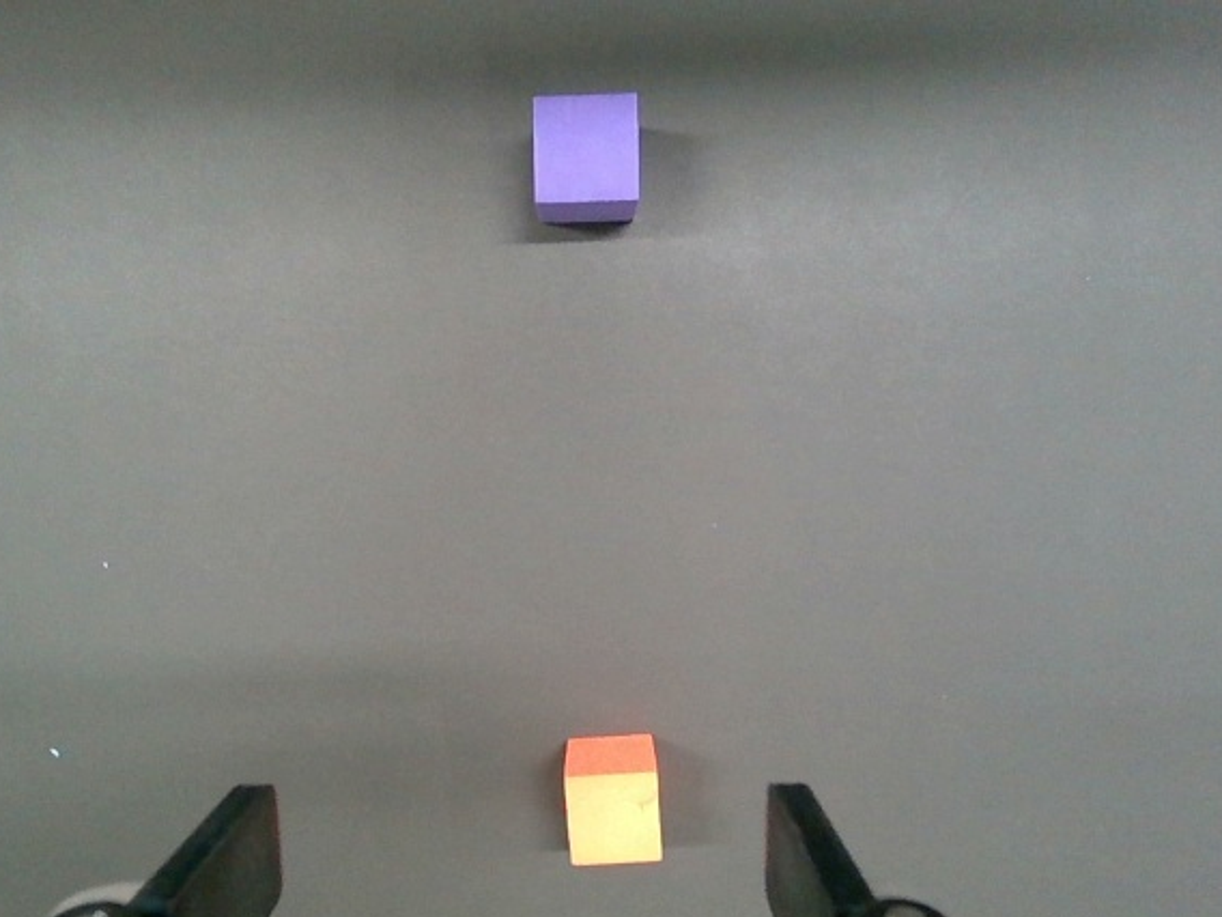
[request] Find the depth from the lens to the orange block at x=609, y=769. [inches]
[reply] roughly 21.5 in
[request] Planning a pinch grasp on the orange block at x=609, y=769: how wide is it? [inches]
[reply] roughly 2.3 in
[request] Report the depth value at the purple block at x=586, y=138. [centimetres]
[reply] roughly 48.2 cm
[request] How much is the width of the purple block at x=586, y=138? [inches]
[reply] roughly 2.4 in
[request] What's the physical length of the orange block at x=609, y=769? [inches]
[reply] roughly 3.3 in
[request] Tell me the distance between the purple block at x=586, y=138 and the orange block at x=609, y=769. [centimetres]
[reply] roughly 39.1 cm
